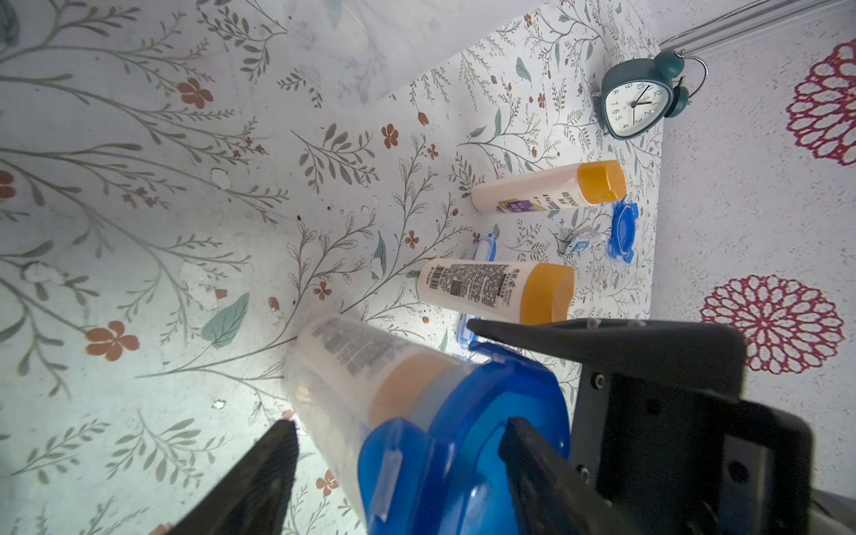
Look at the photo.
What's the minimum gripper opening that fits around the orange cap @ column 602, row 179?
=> 3.5 centimetres.
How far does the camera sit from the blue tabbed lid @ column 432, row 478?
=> 7.9 centimetres.
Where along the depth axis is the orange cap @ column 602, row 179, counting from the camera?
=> 21.0 centimetres.
